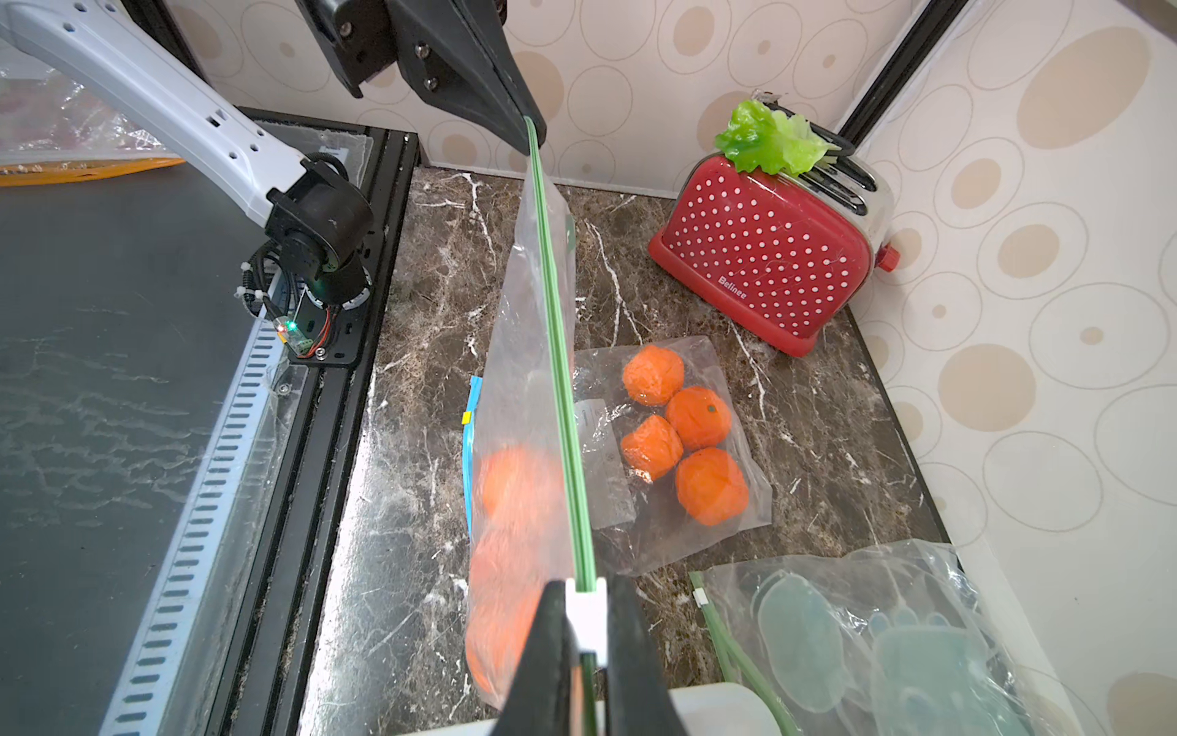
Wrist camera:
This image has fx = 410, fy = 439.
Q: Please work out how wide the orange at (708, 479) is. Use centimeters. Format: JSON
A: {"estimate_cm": 7.1}
